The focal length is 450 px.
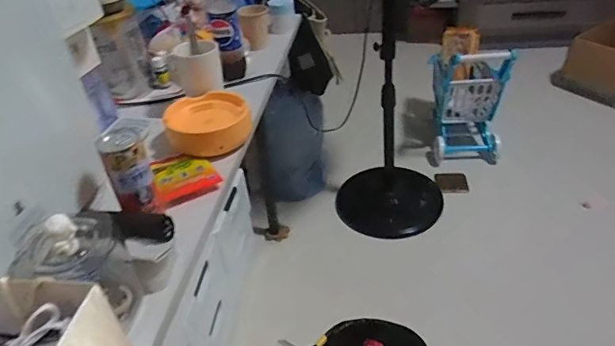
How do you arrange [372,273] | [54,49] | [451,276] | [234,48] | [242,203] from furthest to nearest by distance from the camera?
[451,276]
[372,273]
[242,203]
[234,48]
[54,49]

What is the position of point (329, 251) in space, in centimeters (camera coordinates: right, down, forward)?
(7.5, 27.2, 156.6)

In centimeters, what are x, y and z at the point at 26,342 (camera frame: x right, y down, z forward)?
(-23.5, 14.2, 38.0)

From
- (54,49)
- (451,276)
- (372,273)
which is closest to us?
(54,49)

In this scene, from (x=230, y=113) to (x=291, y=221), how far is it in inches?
34.63

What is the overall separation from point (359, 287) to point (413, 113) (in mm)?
866

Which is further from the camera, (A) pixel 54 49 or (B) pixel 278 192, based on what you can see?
(B) pixel 278 192

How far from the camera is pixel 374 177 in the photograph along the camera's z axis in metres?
1.617

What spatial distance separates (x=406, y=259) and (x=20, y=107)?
53.59 inches

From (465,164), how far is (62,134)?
1.498m

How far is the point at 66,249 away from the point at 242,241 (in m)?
0.961

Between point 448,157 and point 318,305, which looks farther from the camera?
point 448,157

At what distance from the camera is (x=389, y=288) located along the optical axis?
1.571 meters

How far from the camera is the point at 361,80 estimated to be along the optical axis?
1.380m

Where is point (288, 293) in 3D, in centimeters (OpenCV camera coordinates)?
(-6.2, 38.2, 144.6)

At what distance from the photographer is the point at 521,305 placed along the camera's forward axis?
166.8cm

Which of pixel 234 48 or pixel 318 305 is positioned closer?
pixel 234 48

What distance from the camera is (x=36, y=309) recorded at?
39.1 centimetres

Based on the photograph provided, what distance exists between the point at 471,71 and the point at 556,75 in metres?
0.784

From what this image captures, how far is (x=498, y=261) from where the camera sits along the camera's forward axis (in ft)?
5.560

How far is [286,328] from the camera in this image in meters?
1.386

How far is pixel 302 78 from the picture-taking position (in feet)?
4.915

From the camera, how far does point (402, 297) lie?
1.570 m
